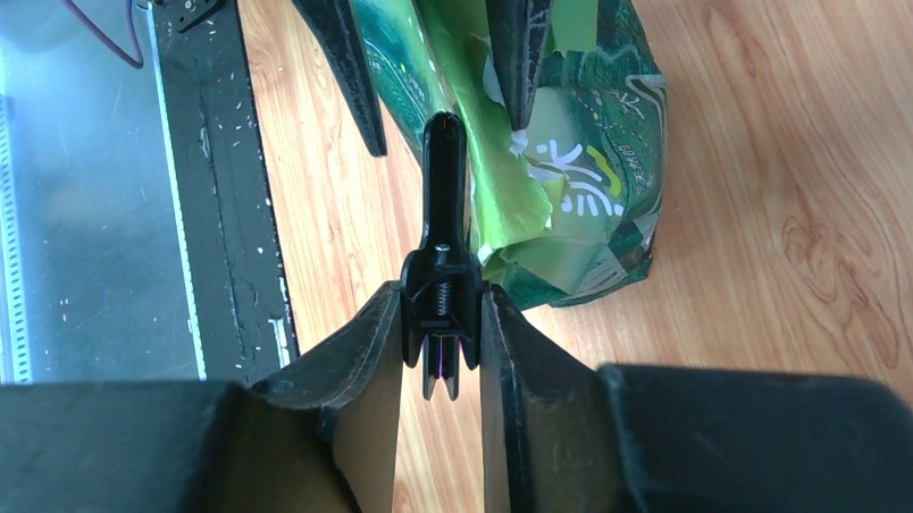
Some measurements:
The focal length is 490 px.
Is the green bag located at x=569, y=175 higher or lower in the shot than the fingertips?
Higher
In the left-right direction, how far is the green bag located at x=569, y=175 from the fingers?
Right: 5.0 cm
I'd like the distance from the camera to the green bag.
16.6 cm
